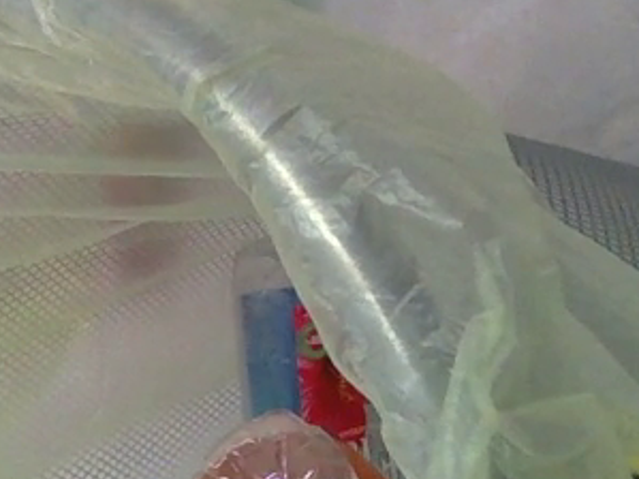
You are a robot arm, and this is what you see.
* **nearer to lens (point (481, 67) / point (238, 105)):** point (238, 105)
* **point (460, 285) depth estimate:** 109 mm
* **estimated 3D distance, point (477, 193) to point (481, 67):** 298 mm
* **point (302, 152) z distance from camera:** 117 mm
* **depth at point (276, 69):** 124 mm
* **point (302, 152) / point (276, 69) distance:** 16 mm
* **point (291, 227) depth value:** 116 mm
